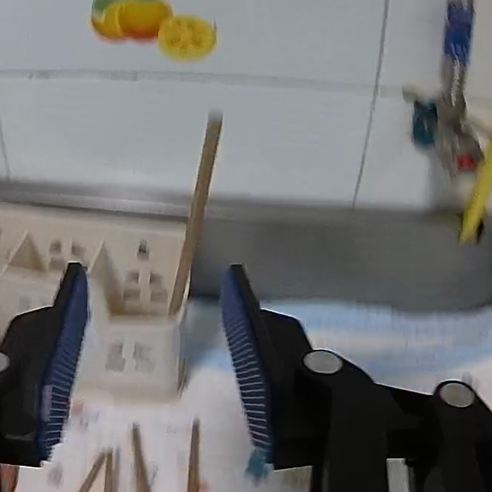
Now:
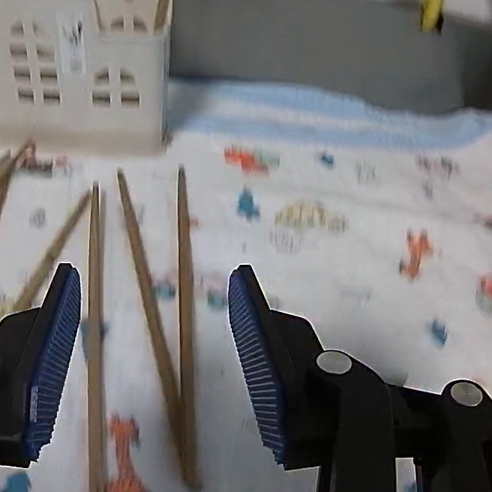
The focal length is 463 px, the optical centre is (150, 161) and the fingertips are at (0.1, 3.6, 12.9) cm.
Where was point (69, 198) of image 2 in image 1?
[85, 456]
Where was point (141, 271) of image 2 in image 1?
out of view
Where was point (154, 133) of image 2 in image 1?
[169, 387]
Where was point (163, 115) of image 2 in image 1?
[180, 360]
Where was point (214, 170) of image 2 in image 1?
[227, 421]
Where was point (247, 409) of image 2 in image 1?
out of view
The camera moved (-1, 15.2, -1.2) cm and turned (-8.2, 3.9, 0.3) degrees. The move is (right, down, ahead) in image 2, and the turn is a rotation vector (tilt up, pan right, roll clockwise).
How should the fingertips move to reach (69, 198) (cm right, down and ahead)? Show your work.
Match in image 1: (85, 456)
Lens distortion: too large to triangulate
Estimated depth ≈ 33.9 cm
Right of the camera = (x - centre x) × depth / focal length = (69 - 150) × 33.9 / 463 = -5.9 cm
Down from the camera = (y - centre y) × depth / focal length = (198 - 161) × 33.9 / 463 = 2.7 cm
Offset = (right, down, depth) - fingertips = (-5.9, 2.7, 33.9) - (0.1, 3.6, 12.9) = (-6.0, -0.9, 21.0) cm
Between the fingers? no
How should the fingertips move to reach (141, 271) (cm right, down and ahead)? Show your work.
Match in image 1: out of view, so can't triangulate
Estimated depth ≈ 28.0 cm
Right of the camera ≈ -0.6 cm
Down from the camera ≈ 6.8 cm
Offset = (right, down, depth) - fingertips = (-0.6, 6.8, 28.0) - (0.1, 3.6, 12.9) = (-0.7, 3.2, 15.1) cm
Between the fingers? no
